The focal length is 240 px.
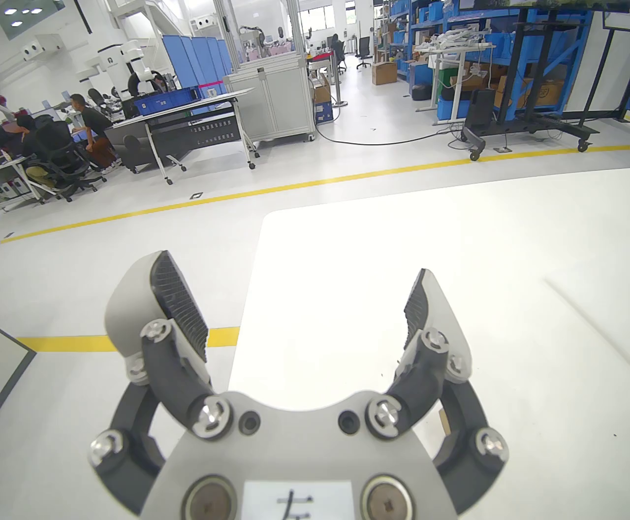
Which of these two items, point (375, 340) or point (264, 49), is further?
point (264, 49)

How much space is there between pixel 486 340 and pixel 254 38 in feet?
11.61

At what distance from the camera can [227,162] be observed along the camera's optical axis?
9.853 ft

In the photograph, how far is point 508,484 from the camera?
180mm

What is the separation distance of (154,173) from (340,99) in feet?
11.65

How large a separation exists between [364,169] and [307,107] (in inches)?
51.05

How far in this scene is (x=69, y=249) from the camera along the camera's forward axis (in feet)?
7.17

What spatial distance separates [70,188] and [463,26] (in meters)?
5.99

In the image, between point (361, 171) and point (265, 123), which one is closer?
point (361, 171)

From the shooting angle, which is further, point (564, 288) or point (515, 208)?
point (515, 208)

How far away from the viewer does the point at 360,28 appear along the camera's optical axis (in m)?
5.95

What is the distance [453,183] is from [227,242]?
5.841 ft

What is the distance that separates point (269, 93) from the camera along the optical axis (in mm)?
2733

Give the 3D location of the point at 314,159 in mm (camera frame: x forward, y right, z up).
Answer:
(2562, 84, 1089)

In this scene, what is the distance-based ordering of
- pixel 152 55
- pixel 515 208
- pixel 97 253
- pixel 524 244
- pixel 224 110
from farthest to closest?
pixel 152 55
pixel 224 110
pixel 97 253
pixel 515 208
pixel 524 244

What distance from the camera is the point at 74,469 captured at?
0.87m

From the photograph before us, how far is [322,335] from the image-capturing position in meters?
0.31

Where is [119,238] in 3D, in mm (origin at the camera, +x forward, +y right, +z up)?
(2146, -1765, 195)

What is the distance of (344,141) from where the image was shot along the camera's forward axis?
284.6 centimetres

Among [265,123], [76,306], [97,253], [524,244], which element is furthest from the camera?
[265,123]

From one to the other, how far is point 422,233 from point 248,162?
2.61 metres

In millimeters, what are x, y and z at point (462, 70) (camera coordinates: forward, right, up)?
(2388, 1692, 2049)

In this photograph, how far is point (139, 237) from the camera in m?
2.08
